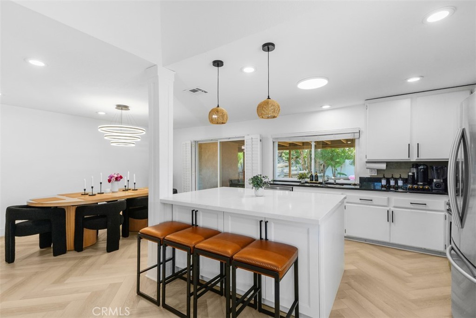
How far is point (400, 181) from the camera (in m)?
3.32
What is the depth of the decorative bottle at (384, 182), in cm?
372.1
